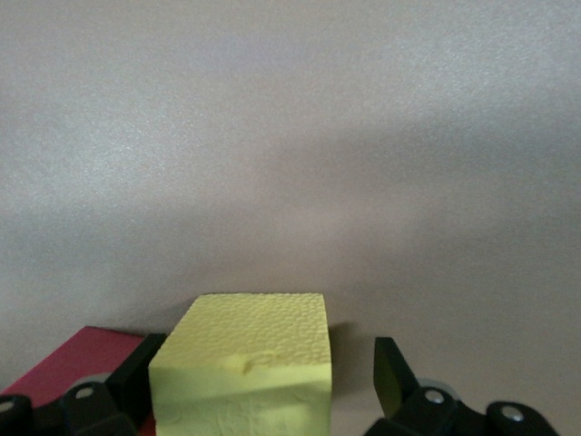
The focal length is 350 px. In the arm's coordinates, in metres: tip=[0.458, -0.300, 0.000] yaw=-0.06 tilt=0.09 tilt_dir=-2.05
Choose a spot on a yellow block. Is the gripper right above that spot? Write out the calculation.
Yellow block: at (246, 364)
Where the gripper would land: (272, 346)
Gap right in the image ≈ -0.002 m
Gap up in the image ≈ 0.025 m (measured in the arm's xy plane; from this camera angle, the point appears below the landing spot)
Image right, in the arm's axes = (cos(yaw), sin(yaw)) = (cos(-0.06), sin(-0.06)) = (0.998, -0.060)
Image up, in the arm's axes = (-sin(yaw), cos(yaw)) = (0.060, 0.998)
Move = gap right * image right + gap up * image up = -0.002 * (0.998, -0.060) + 0.025 * (0.060, 0.998) = (0.000, 0.025) m
Goal = tip + move = (0.458, -0.300) + (0.000, 0.025) = (0.458, -0.275) m
Distance to move = sqrt(0.000^2 + 0.025^2) = 0.025 m
Lined up (within 0.02 m)? 0.025 >= 0.02, so no
